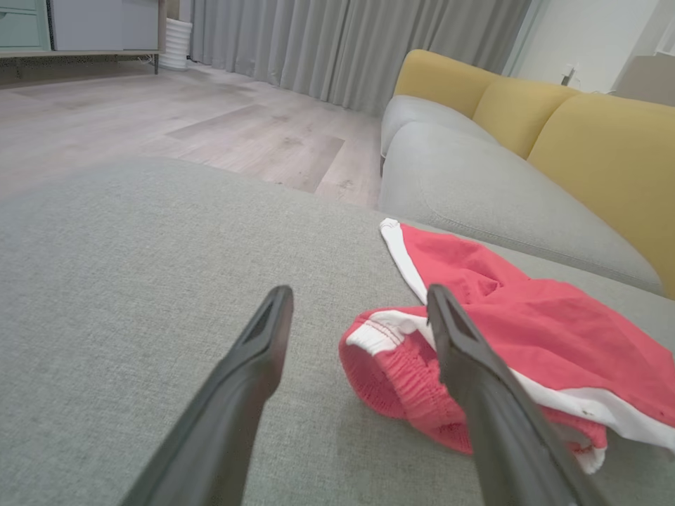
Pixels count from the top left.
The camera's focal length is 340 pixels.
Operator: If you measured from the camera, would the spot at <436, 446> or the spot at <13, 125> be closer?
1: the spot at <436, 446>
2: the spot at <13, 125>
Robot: 1
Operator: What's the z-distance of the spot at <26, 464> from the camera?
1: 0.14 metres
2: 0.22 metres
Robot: 1
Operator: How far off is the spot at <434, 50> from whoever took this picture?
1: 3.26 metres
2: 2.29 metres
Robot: 1
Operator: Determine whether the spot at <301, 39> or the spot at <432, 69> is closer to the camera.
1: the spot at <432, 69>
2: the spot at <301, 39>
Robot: 1
